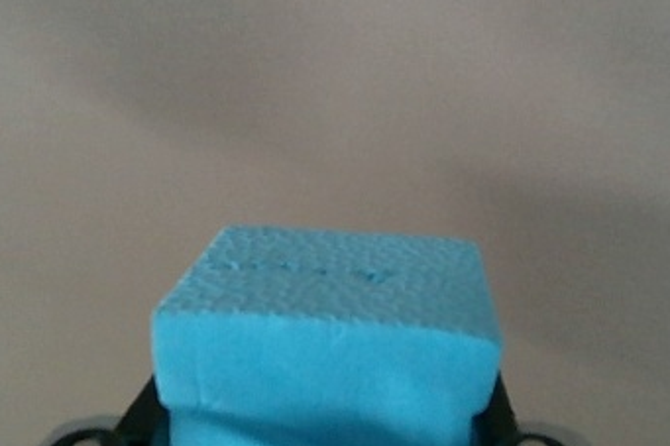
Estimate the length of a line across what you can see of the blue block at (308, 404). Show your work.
Actual span ~ 5.2 cm
Edges: (167, 404), (484, 404)
Span in pixels = 484 - 167 = 317 px
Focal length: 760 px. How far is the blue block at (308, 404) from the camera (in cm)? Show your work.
Distance = focal length * actual span / span in pixels = 760 * 5.2 / 317 = 12.5 cm
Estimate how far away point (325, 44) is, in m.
0.302
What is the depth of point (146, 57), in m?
0.317
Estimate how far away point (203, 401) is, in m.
0.124
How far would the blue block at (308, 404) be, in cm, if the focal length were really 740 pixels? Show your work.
Distance = focal length * actual span / span in pixels = 740 * 5.2 / 317 = 12.1 cm
